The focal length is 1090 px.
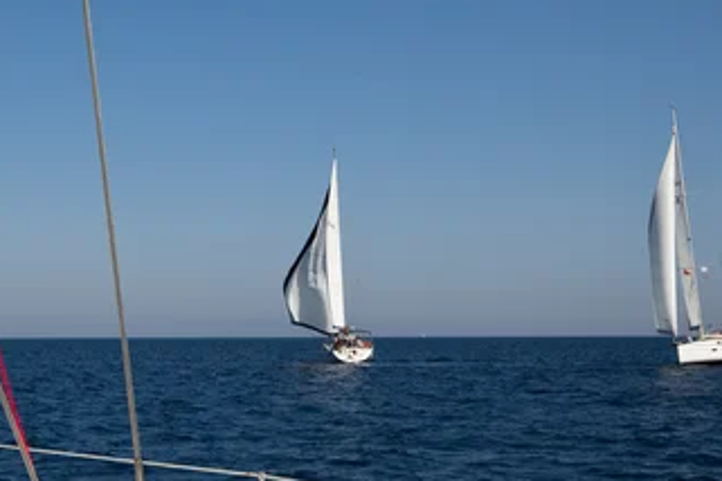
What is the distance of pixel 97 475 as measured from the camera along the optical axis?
16937 mm

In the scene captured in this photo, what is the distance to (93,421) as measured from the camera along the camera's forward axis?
96.2ft

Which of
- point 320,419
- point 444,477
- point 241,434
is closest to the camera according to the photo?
point 444,477

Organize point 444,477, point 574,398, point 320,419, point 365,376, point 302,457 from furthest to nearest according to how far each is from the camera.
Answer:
point 365,376 → point 574,398 → point 320,419 → point 302,457 → point 444,477

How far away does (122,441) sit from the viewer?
23735 mm

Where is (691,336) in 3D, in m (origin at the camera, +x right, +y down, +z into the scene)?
(18.19, 5.37, 62.70)

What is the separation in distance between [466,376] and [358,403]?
75.7 ft

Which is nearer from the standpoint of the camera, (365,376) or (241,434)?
(241,434)

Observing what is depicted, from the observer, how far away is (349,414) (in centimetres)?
3292

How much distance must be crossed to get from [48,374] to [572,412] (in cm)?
3650

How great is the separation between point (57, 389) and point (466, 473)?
29857 millimetres

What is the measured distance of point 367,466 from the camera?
1975 cm

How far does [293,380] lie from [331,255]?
35.2 ft

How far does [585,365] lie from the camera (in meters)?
78.1

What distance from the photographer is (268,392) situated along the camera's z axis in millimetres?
45185

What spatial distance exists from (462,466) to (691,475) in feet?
12.5

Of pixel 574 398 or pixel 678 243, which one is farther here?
pixel 678 243

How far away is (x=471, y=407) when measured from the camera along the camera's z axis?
115ft

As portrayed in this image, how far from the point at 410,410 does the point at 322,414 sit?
326 cm

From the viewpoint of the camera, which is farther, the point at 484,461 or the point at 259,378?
the point at 259,378

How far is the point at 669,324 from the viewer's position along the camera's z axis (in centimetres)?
6200

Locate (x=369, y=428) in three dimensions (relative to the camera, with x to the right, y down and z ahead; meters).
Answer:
(0.22, 4.85, 28.07)

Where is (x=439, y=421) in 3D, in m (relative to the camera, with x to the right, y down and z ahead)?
(2.13, 4.95, 29.94)
